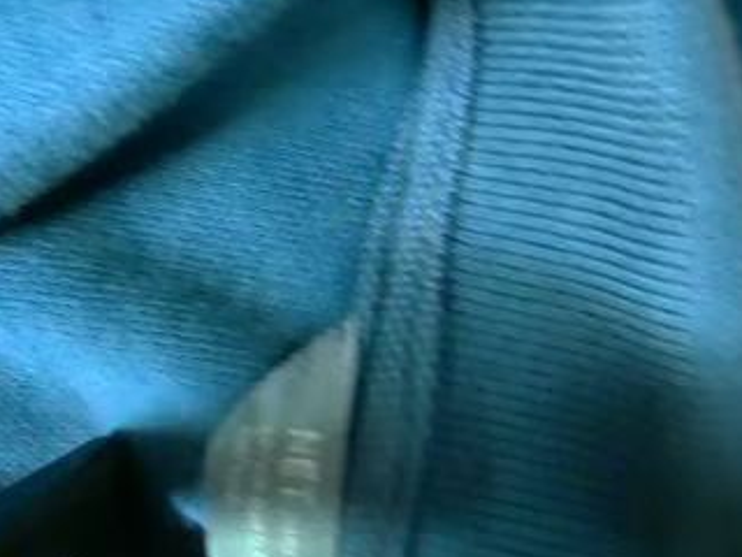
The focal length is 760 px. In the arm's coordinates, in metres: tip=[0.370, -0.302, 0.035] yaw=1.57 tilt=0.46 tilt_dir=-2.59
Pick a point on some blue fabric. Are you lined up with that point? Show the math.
Blue fabric: at (228, 68)
Where the gripper would land: (471, 476)
Gap right in the image ≈ -0.034 m
Gap up in the image ≈ 0.051 m
Image right, in the arm's axes = (cos(yaw), sin(yaw)) = (cos(1.57), sin(1.57)) = (0.001, 1.000)
Image up, in the arm's axes = (-sin(yaw), cos(yaw)) = (-1.000, 0.001)
Move = gap right * image right + gap up * image up = -0.034 * (0.001, 1.000) + 0.051 * (-1.000, 0.001) = (-0.051, -0.034) m
Target = tip + move = (0.370, -0.302) + (-0.051, -0.034) = (0.319, -0.336) m
Length of the move = sqrt((-0.051)^2 + (-0.034)^2) = 0.061 m
Lined up (within 0.02 m)? 0.061 >= 0.02, so no
